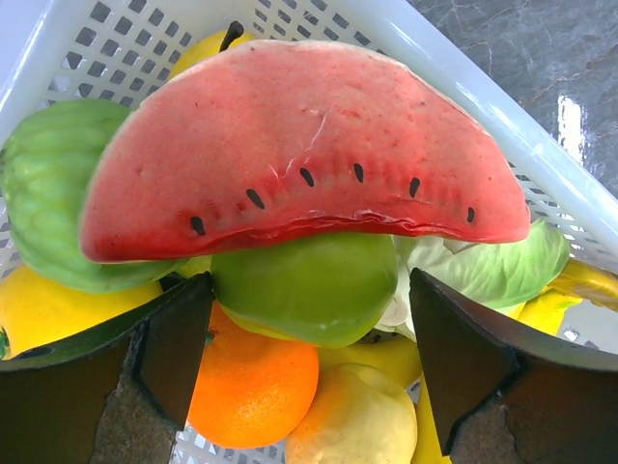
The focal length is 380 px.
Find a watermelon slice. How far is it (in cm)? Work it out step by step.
Position in the image: (277, 142)
Endpoints: (296, 42), (305, 235)
Size in pixels = √((305 − 296)² + (235 − 42)²) = 193 px
Physical size ≈ 6.2 cm
Distance from the camera = focal length × physical size / size in pixels = 380 × 6.2 / 193 = 12.2 cm
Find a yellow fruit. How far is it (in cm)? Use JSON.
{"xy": [359, 420], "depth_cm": 18.9}
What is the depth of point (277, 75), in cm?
11.5
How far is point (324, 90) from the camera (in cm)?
12.0
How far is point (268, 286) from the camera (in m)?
0.127
